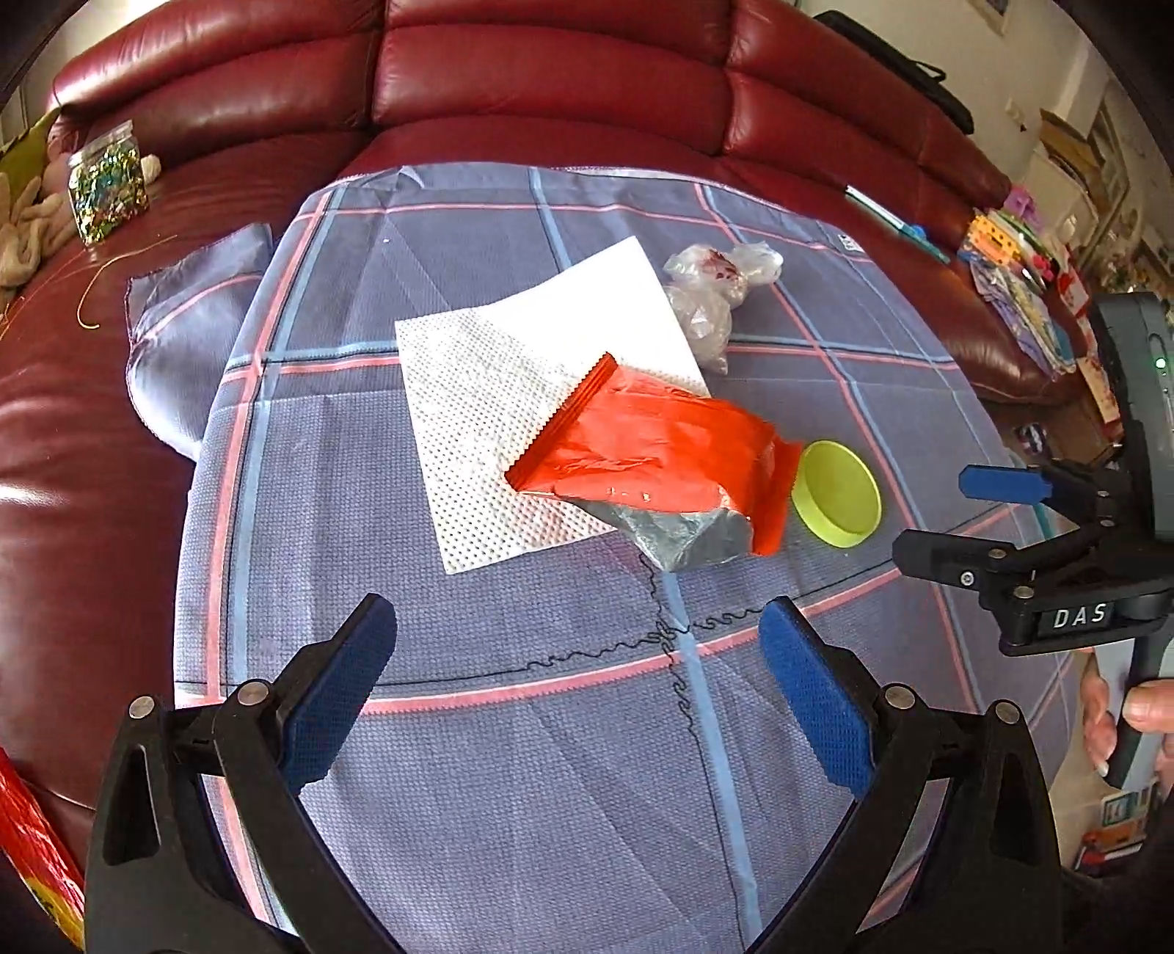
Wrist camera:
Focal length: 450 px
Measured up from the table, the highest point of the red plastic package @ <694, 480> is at 4.0 cm.
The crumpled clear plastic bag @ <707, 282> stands 3.6 cm high.
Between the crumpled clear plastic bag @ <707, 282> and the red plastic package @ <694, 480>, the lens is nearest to the red plastic package.
